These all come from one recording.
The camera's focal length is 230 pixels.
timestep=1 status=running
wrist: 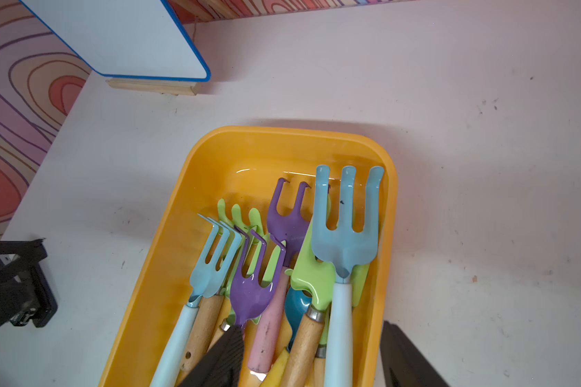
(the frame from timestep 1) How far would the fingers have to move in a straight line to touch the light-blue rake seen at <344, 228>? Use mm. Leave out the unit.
142
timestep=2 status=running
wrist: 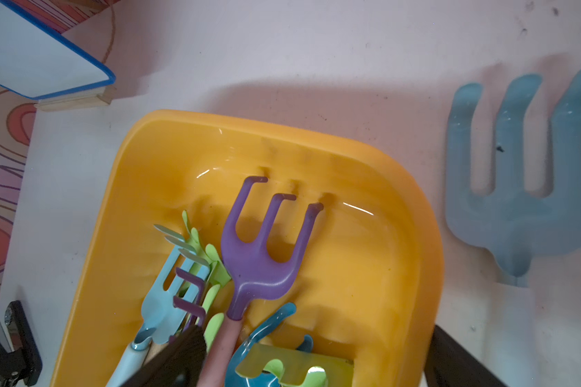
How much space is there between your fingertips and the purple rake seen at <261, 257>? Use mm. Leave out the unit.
82
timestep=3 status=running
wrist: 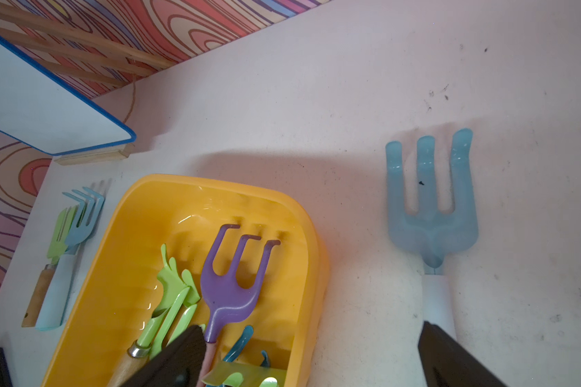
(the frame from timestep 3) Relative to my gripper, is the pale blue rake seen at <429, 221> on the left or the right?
right
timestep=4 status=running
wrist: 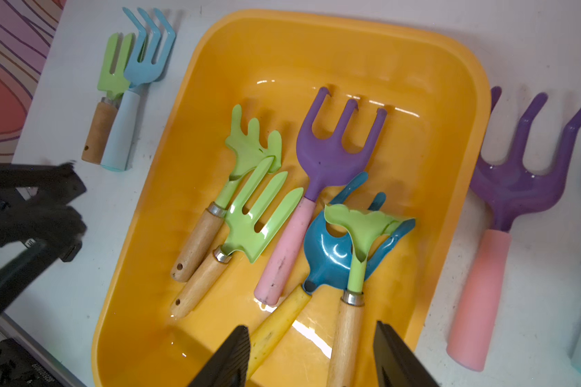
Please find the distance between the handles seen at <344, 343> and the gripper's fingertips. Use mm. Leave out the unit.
131
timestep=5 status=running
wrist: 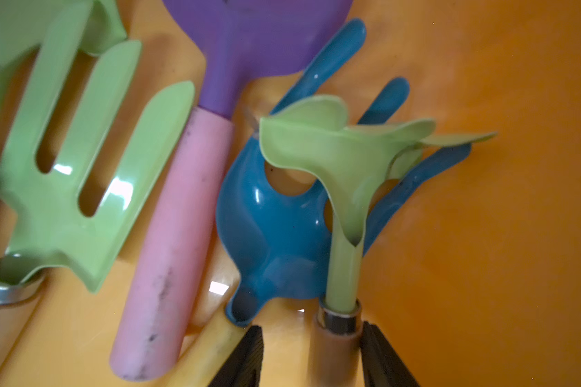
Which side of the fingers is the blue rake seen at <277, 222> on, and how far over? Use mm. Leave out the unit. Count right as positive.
-18
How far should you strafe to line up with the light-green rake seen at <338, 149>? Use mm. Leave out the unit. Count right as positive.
+7
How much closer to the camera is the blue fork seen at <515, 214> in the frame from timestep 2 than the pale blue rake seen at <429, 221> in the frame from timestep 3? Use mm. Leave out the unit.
60
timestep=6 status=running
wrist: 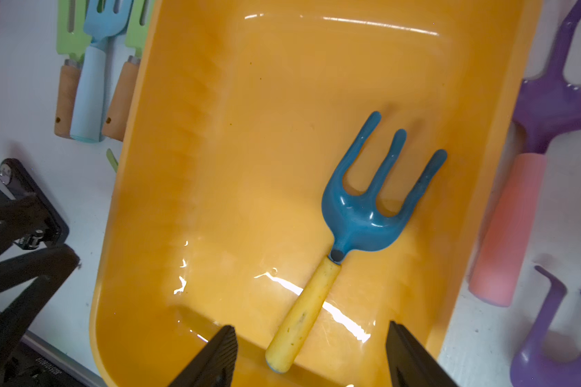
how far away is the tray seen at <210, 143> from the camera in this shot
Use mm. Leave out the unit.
245
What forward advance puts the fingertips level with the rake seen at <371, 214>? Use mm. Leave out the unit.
108
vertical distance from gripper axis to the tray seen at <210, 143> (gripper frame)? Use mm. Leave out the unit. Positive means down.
-34
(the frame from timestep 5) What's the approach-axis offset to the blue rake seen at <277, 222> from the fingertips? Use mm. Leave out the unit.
26
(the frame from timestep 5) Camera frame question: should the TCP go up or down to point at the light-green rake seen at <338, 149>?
up
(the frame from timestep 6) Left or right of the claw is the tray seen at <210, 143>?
left
